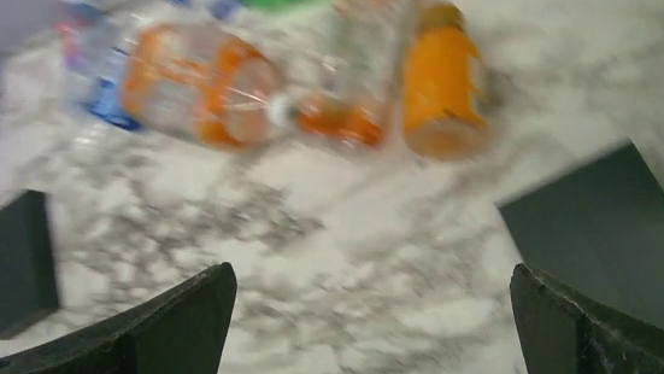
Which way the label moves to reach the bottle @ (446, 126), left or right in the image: right.
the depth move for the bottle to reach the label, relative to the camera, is farther
